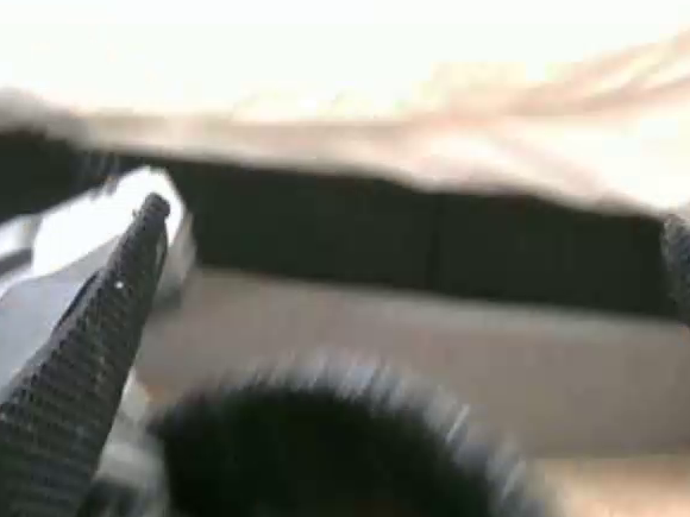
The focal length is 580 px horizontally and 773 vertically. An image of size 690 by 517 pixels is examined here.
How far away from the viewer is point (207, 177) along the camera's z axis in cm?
73.9

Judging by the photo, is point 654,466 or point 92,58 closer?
point 92,58

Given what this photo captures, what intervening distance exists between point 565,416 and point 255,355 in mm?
473

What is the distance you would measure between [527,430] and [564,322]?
13.8 centimetres

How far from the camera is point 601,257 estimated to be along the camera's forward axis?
0.82 meters

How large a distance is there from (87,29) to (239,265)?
0.900 feet

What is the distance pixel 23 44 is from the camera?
67.5 centimetres

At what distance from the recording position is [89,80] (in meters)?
0.69

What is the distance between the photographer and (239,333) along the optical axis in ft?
2.56

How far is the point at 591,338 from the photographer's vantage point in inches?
33.31

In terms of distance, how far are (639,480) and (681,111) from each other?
0.43 metres

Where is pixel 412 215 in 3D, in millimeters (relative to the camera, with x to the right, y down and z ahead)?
(91, -42, 774)

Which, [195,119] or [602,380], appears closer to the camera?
[195,119]

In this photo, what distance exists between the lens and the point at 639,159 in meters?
0.77

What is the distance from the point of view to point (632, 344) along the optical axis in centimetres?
85.9

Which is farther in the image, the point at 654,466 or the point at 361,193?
the point at 654,466

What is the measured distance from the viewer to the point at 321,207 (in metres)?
0.76

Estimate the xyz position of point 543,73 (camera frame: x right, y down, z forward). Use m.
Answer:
(0.248, -0.174, 0.711)

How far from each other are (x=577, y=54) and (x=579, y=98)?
1.64 inches

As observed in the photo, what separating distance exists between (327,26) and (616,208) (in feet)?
1.44

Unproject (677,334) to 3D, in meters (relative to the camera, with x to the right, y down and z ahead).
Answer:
(0.513, 0.089, 0.867)
